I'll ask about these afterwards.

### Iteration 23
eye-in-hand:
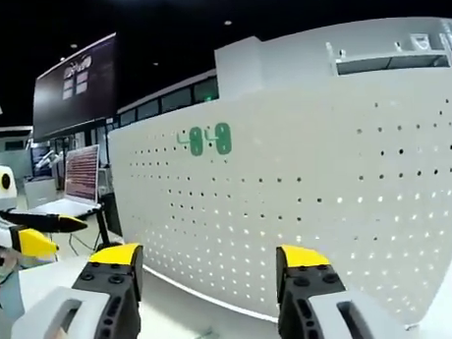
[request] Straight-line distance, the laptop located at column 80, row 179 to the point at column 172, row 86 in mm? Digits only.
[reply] 3760
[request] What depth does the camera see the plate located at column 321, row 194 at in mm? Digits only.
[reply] 230
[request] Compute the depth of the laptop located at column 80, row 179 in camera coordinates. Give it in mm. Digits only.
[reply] 750

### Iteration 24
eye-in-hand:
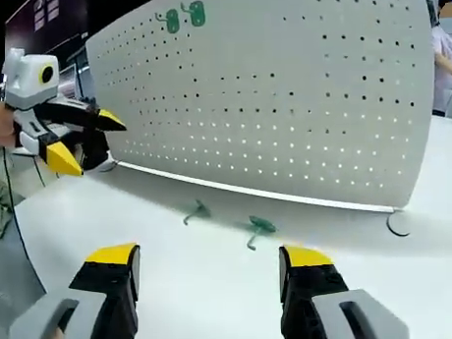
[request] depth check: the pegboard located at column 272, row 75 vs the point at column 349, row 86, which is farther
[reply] pegboard located at column 272, row 75
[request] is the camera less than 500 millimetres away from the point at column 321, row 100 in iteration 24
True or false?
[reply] True.
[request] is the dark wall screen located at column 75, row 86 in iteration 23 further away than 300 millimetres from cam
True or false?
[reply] True.

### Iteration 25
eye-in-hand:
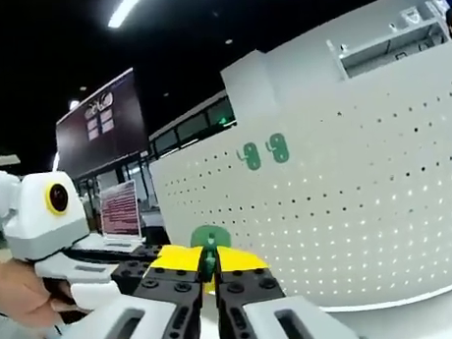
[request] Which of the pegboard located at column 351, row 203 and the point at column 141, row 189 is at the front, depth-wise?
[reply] pegboard located at column 351, row 203
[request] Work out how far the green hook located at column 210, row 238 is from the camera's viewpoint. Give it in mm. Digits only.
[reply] 123
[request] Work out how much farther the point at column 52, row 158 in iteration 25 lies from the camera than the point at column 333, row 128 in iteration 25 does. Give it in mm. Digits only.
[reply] 3202
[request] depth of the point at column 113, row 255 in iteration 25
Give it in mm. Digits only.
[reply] 133
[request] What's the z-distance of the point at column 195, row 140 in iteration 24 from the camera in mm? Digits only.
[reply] 376
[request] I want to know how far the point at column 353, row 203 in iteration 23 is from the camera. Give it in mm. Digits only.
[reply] 210
